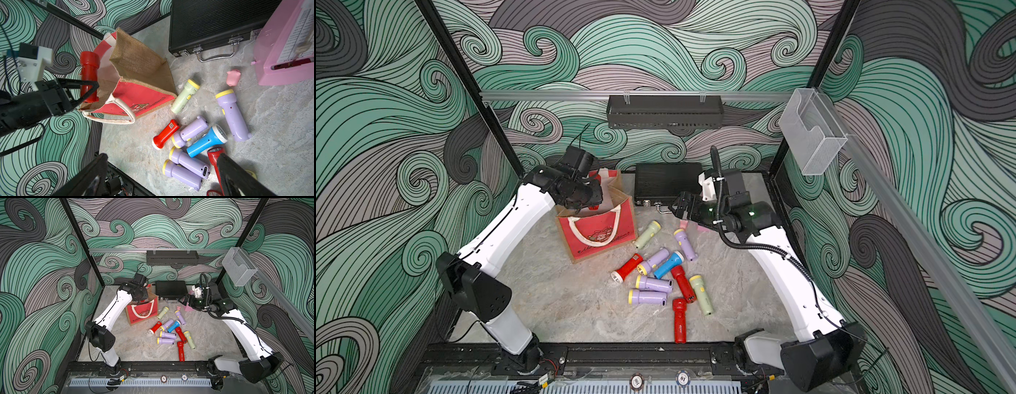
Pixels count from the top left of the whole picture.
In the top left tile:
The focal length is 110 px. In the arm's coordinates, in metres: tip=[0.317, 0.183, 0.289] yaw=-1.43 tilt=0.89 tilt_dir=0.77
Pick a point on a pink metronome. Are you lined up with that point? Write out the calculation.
Pink metronome: at (285, 42)
Where the gripper would land if it went straight down: (215, 135)
Gap right in the image: about 0.130 m
Gap up in the image: about 0.145 m
Image right, in the arm's axes = (cos(yaw), sin(yaw)) = (cos(-1.43), sin(-1.43)) = (0.140, -0.990)
Image up, in the arm's axes = (-sin(yaw), cos(yaw)) = (0.990, 0.140)
Move = gap right * image right + gap up * image up = 0.130 * (0.140, -0.990) + 0.145 * (0.990, 0.140) = (0.162, -0.108) m
New position = tip + move = (0.317, 0.183) + (0.162, -0.108) = (0.479, 0.075) m
Distance to move = sqrt(0.162^2 + (-0.108)^2) = 0.195 m
Lined up (within 0.02 m)? 0.195 >= 0.02, so no
